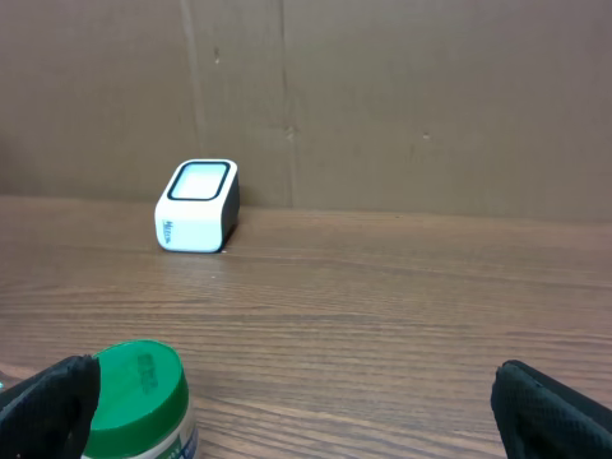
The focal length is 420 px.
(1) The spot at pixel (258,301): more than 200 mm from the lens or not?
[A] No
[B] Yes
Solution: [B] Yes
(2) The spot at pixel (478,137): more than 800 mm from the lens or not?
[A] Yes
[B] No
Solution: [B] No
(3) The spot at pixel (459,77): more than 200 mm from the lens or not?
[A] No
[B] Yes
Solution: [B] Yes
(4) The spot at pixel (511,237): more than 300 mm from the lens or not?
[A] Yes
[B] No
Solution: [A] Yes
